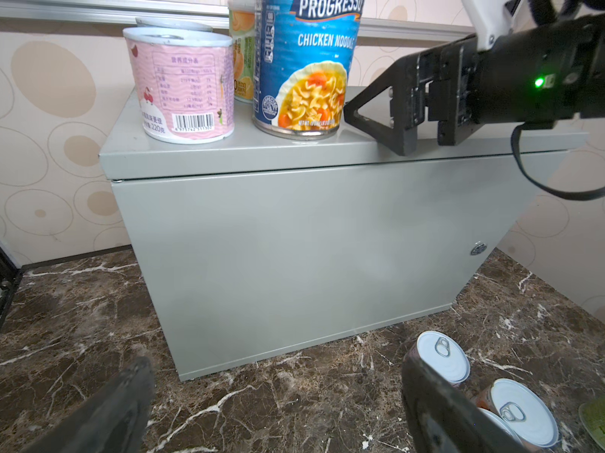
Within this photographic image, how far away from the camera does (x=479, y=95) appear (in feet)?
0.65

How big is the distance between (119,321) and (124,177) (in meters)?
0.37

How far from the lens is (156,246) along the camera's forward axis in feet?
0.72

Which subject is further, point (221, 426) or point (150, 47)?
point (221, 426)

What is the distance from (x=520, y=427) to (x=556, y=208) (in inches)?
22.03

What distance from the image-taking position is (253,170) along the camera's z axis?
0.21m

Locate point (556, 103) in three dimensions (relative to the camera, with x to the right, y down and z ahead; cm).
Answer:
(15.9, -7.3, 17.6)

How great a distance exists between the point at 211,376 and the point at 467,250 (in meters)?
0.45

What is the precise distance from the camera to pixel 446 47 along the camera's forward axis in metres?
0.18

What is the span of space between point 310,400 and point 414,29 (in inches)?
28.87

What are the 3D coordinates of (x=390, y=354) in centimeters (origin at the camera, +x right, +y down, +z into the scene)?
(15.2, 21.3, 46.6)

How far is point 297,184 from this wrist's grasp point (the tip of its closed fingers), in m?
0.17

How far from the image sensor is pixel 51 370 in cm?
35.1

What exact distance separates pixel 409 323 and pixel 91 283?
640 mm

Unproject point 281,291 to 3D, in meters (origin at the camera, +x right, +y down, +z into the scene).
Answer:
(-0.028, 0.078, 0.325)

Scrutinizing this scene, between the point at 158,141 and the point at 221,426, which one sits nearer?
the point at 158,141

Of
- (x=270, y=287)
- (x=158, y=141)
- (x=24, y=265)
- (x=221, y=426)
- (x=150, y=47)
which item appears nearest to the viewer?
(x=150, y=47)

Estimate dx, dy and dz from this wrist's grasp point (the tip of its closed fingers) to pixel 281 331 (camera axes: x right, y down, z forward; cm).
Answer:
(-2.3, 10.0, 29.4)

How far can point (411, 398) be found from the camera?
0.09m

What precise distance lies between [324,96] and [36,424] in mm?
520

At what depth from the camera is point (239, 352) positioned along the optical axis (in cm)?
38.2

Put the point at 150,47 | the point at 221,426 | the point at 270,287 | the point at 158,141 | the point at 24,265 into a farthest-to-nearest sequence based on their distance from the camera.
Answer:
the point at 24,265 > the point at 221,426 > the point at 270,287 > the point at 158,141 > the point at 150,47

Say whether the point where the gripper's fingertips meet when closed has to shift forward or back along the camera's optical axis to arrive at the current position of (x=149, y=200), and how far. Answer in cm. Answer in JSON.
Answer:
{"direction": "forward", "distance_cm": 9.9}

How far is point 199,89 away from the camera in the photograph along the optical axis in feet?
0.56

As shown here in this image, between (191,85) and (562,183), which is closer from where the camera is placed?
(191,85)

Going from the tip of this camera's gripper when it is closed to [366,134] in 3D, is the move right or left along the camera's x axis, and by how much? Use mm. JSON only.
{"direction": "right", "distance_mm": 70}

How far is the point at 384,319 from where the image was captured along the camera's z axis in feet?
1.60
